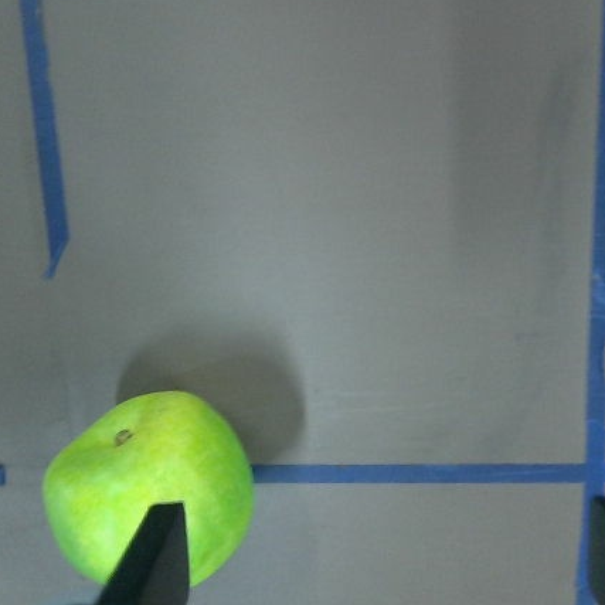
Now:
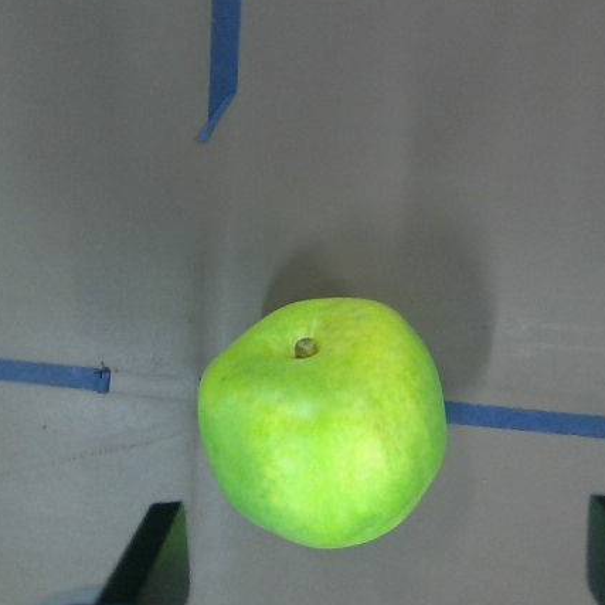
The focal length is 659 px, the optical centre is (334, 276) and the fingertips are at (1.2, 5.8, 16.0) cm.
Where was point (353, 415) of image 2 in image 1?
[141, 490]
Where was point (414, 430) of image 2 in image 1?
[199, 496]
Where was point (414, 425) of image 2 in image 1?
[199, 493]
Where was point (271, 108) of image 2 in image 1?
[98, 247]
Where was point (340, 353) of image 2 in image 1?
[138, 441]
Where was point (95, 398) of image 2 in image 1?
out of view
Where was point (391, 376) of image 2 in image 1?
[175, 455]
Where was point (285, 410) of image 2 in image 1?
[91, 490]
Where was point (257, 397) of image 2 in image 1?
[74, 482]
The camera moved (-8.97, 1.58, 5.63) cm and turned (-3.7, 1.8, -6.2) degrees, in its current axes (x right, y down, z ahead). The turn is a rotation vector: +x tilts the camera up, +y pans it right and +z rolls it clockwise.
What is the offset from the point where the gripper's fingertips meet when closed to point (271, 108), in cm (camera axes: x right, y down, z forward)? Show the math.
Match in image 1: (98, 247)
Lens distortion: small
Without the rotation = (98, 247) rotated by (3.7, -1.8, 6.2) degrees = (80, 177)
Shift in x = 80 − 271 = -191 px
Pixels from centre = 80 − 334 = -254 px
Depth = (focal length × move right − pixels from centre × move ahead) / shift = (659 × (-8.97) − (-254) × 5.63) / (-191) = (-5911.23 − (-1430.02)) / (-191) = -4481.21 / (-191) = 23.5 cm
Right of the camera = (x − centre x) × depth / focal length = (271 − 334) × 23.5 / 659 = -2.2 cm
Down from the camera = (y − centre y) × depth / focal length = (108 − 276) × 23.5 / 659 = -6.0 cm
Offset = (right, down, depth) − fingertips = (-2.2, -6.0, 23.5) − (1.2, 5.8, 16.0) = (-3.4, -11.8, 7.5) cm
Between the fingers? no
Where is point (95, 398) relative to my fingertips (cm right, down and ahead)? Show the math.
Match in image 1: out of view, so can't triangulate
Depth by eye ≈ 26.8 cm
Right of the camera = (x − centre x) × depth / focal length = (95 − 334) × 26.8 / 659 = -9.7 cm
Down from the camera = (y − centre y) × depth / focal length = (398 − 276) × 26.8 / 659 = 5.0 cm
Offset = (right, down, depth) − fingertips = (-9.7, 5.0, 26.8) − (1.2, 5.8, 16.0) = (-10.9, -0.8, 10.8) cm
Between the fingers? no
